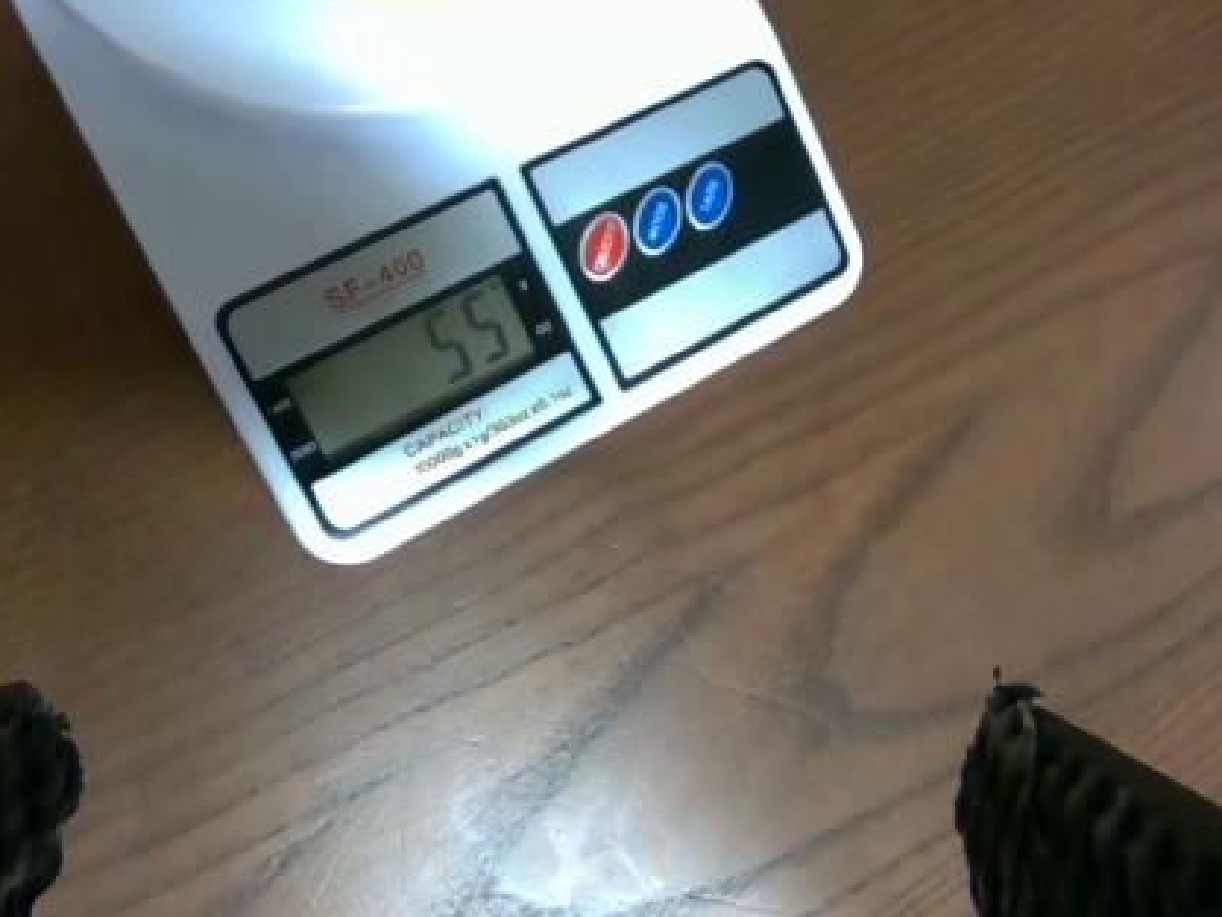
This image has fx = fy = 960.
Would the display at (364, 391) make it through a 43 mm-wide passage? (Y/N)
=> Y
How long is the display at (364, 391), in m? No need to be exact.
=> 0.05 m end to end.
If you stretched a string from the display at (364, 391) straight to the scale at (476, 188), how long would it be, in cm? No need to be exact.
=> 5 cm or so.
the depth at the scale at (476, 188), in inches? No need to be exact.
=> It's 8 in away.
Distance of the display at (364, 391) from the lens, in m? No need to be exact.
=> Around 0.20 m.
